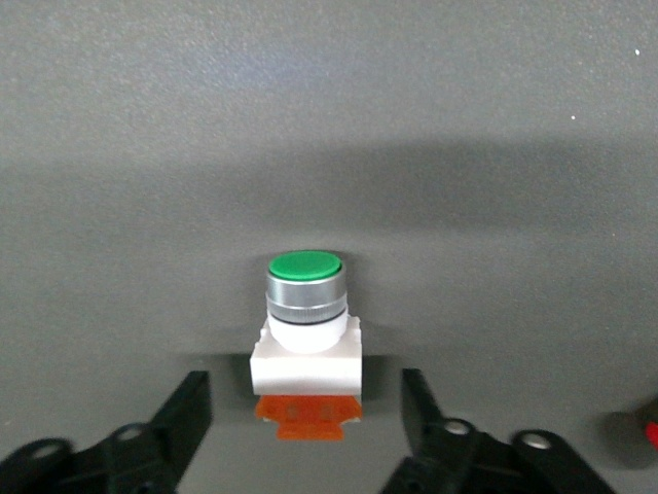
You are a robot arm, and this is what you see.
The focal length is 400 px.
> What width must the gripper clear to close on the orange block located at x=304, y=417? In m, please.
Approx. 0.016m
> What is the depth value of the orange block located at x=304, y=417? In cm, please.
Approx. 13.8cm
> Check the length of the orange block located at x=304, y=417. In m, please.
Approx. 0.036m
